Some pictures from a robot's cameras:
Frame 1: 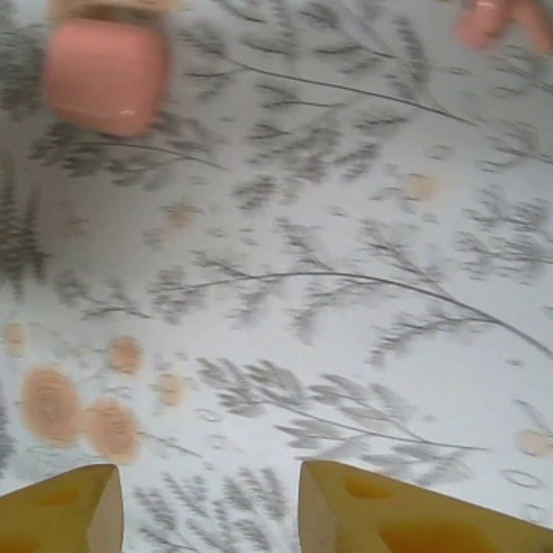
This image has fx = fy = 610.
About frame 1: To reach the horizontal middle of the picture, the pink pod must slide right.
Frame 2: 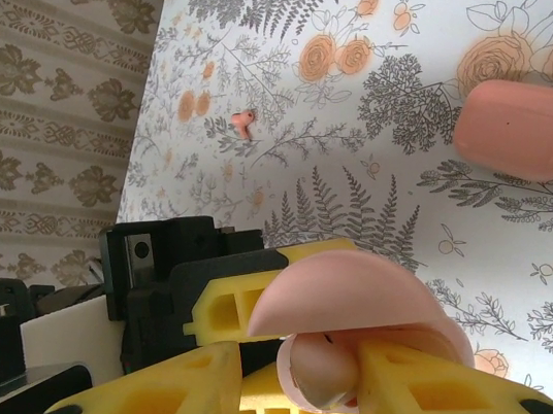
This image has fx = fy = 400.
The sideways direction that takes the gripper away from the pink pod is left.
